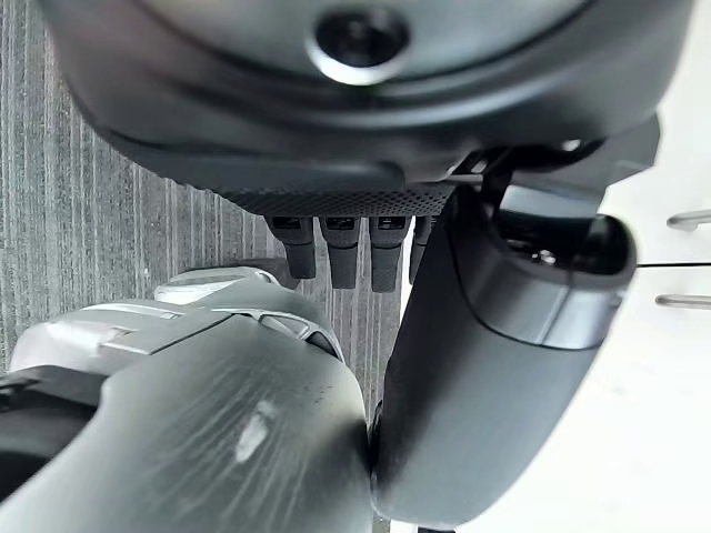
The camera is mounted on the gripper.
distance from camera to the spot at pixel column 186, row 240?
50.3 centimeters
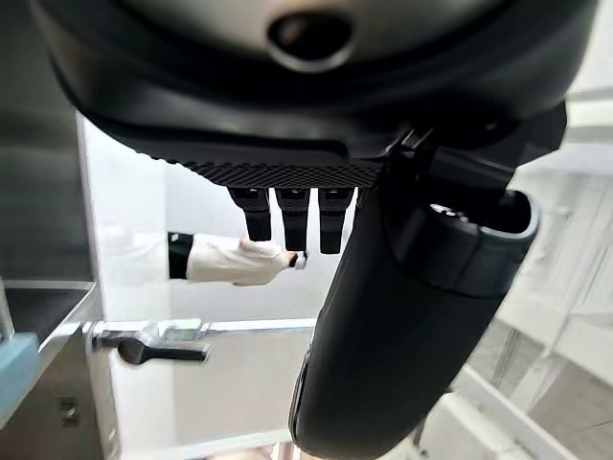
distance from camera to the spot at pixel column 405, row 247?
7.0 centimeters
